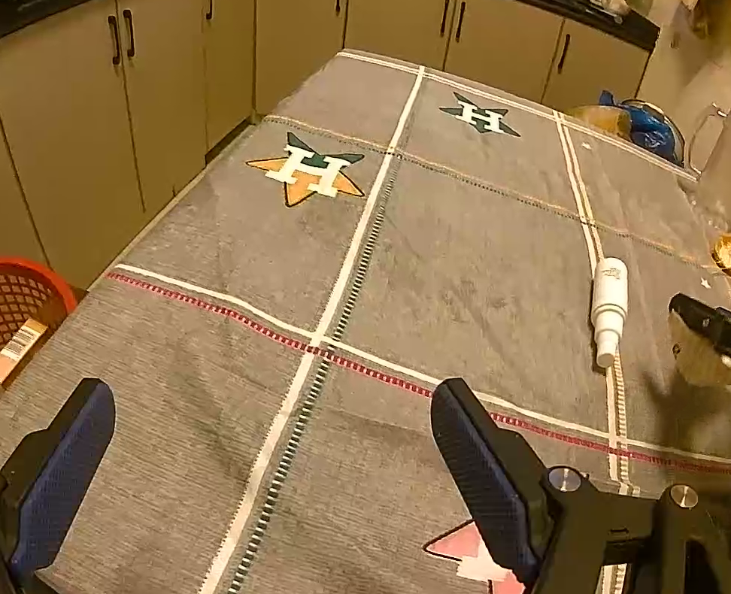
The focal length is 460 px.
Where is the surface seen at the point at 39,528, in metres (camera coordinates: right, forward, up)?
(-0.055, 0.060, -0.044)

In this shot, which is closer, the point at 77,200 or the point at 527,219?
the point at 527,219

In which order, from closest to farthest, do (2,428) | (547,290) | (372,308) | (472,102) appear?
1. (2,428)
2. (372,308)
3. (547,290)
4. (472,102)

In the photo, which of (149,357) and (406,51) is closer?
(149,357)

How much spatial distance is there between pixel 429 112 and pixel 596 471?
425 millimetres

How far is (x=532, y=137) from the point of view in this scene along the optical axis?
1.733 feet

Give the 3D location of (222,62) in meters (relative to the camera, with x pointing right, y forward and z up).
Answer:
(-0.464, 1.371, 0.801)

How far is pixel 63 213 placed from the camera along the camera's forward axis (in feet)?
2.96

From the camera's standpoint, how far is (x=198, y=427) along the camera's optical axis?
0.22m

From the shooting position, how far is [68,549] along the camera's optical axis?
6.19 inches

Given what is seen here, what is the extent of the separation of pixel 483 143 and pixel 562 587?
493 mm

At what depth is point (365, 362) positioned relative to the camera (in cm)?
26.8

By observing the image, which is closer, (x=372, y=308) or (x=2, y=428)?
(x=2, y=428)

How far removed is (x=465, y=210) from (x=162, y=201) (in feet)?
3.99

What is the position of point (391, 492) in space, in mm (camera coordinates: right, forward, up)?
(16, 217, -97)

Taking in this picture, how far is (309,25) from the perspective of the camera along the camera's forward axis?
145.7 cm

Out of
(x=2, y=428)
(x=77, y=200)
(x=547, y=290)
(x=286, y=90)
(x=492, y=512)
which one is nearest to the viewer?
(x=492, y=512)

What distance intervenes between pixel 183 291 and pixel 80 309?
69 mm

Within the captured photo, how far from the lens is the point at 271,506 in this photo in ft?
0.65

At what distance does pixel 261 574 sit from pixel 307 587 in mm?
21

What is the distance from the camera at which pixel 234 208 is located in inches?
13.19

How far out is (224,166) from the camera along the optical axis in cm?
36.9

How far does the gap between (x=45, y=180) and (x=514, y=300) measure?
0.96m
